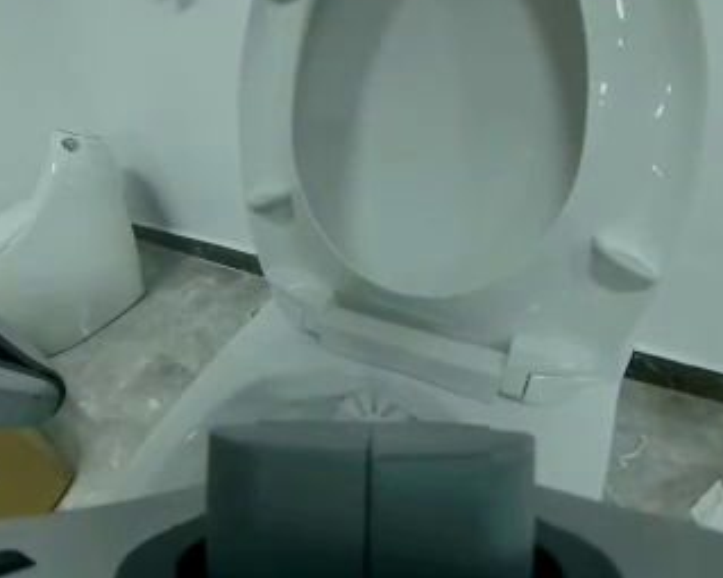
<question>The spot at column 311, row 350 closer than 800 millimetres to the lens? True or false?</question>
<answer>True</answer>
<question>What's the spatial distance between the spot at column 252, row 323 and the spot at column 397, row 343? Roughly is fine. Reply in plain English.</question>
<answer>Somewhere around 183 millimetres.</answer>
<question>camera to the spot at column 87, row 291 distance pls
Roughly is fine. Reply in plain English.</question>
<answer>About 900 millimetres.</answer>
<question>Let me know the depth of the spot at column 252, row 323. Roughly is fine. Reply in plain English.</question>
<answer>Around 384 millimetres.</answer>
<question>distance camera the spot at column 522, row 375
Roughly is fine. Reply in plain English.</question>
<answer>The depth is 240 millimetres.</answer>
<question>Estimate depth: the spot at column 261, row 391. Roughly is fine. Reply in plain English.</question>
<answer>Depth: 317 millimetres.</answer>
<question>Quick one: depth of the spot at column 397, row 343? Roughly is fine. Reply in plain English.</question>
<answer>Maybe 288 millimetres.</answer>
